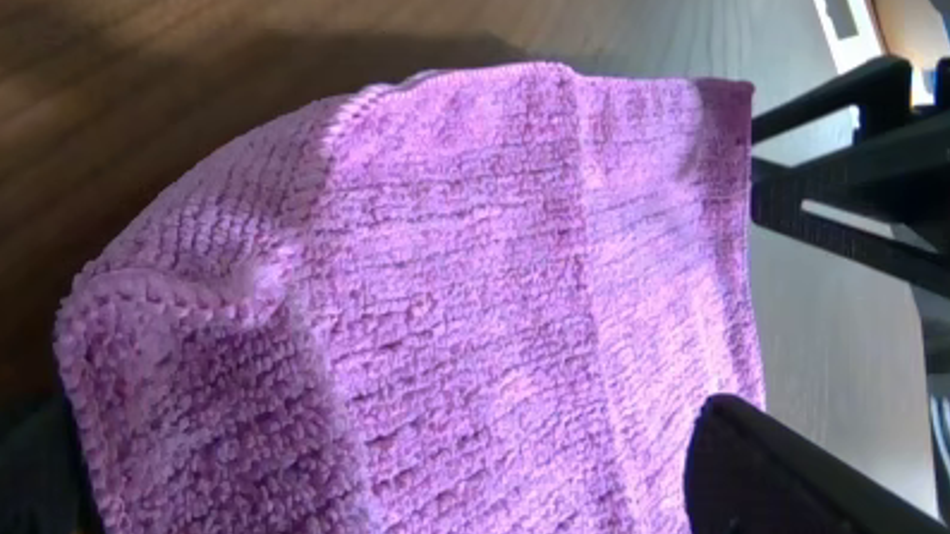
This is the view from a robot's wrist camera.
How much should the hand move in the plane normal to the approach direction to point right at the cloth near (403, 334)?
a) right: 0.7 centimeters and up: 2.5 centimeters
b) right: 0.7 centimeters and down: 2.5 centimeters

b) right: 0.7 centimeters and down: 2.5 centimeters

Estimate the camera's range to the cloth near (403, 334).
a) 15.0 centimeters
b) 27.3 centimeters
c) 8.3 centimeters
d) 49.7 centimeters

a) 15.0 centimeters

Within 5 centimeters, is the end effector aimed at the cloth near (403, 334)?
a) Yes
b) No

a) Yes

